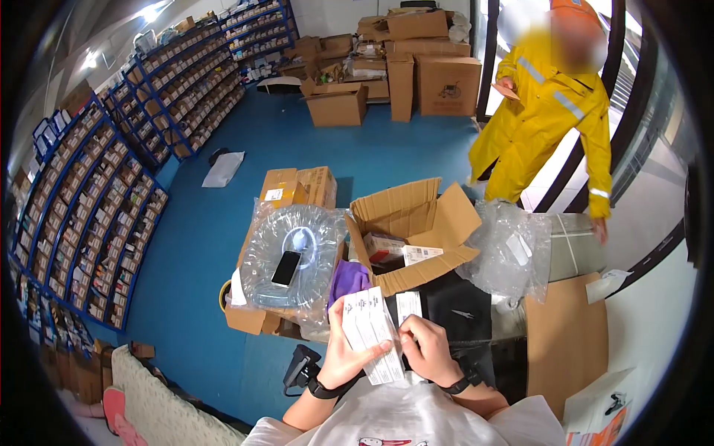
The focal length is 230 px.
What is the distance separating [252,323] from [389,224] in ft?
2.468

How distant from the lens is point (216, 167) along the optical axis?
216.0cm

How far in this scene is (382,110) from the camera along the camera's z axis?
2.445 metres

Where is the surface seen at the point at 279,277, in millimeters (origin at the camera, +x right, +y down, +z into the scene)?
(-259, 229, 735)

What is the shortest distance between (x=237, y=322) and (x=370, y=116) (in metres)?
2.411

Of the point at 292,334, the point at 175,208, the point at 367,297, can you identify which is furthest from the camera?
the point at 175,208

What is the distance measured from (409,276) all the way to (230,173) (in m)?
2.365

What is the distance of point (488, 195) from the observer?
50.05 inches

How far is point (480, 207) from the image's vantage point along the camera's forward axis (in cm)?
70.2

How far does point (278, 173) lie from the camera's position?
1.543 metres

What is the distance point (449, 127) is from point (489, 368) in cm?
252.6

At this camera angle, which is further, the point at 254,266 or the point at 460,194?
the point at 254,266

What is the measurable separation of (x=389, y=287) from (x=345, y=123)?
231.3cm

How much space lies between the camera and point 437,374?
0.250m

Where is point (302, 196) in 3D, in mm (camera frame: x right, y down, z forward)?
(-305, -84, 1302)

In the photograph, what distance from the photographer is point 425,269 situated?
525 mm

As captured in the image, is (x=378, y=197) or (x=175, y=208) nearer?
(x=378, y=197)

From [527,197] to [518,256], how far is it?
150.9cm

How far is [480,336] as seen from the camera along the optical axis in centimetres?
58.1

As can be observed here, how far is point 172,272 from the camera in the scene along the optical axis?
1.540m

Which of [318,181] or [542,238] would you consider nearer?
[542,238]

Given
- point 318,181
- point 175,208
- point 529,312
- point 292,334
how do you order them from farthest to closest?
point 175,208 → point 318,181 → point 292,334 → point 529,312

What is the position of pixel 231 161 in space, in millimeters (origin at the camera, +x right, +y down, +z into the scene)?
(-1382, -561, 2262)
